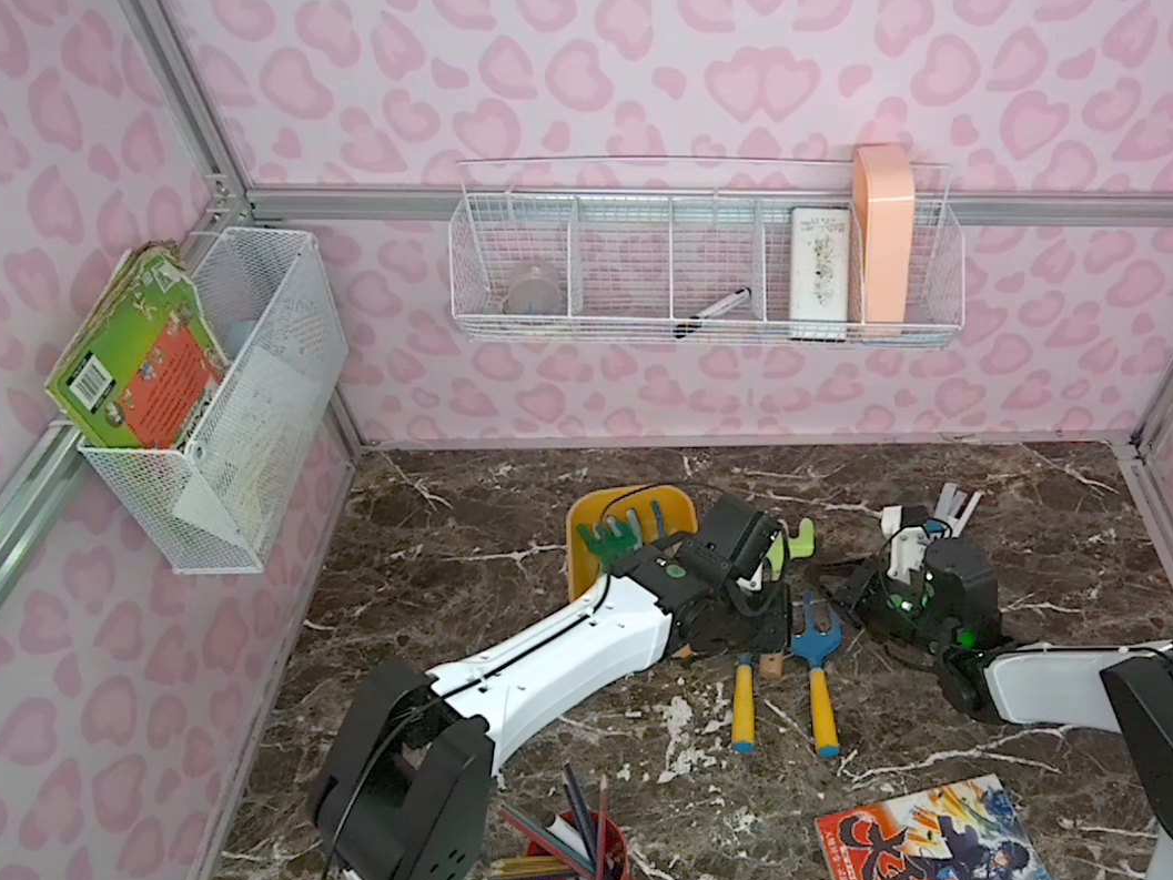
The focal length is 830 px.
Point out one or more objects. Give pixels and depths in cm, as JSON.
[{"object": "white paper sheet", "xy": [264, 403], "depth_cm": 88.6}, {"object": "green red book", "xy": [137, 368], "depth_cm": 72.6}, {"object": "red comic book", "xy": [931, 868], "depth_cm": 82.8}, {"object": "black silver pen", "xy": [684, 329], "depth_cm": 92.3}, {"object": "white card pack", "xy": [818, 239], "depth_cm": 93.8}, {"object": "red pencil cup", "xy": [578, 873], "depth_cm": 79.3}]
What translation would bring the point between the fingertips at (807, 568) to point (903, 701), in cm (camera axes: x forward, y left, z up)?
2.9, -11.6, -15.7
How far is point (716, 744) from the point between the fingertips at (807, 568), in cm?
22.2
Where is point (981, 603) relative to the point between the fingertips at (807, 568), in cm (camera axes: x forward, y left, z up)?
-18.5, -13.6, -1.8
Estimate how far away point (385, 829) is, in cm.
47.9
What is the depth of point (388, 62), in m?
0.87
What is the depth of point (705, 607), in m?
0.64
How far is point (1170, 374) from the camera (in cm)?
116.7
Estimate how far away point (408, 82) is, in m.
0.89
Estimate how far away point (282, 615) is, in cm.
109.6
